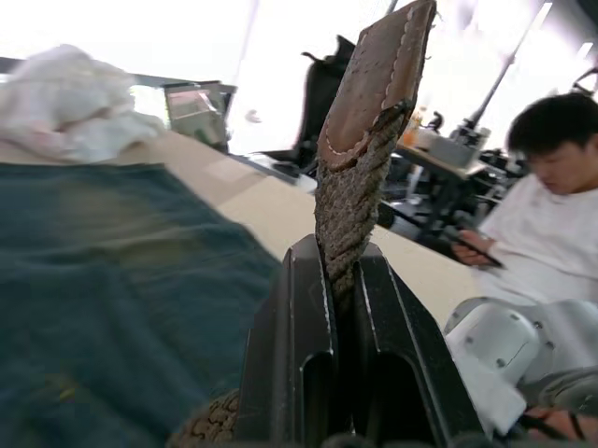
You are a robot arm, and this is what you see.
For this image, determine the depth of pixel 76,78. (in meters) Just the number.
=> 0.479
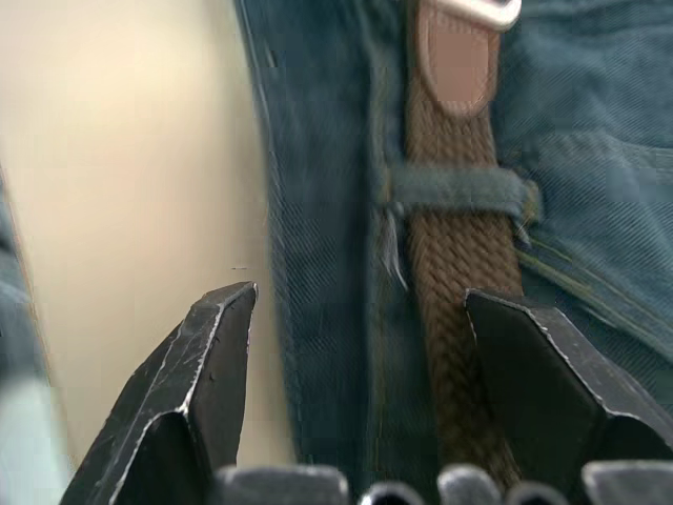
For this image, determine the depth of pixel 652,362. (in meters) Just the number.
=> 0.102
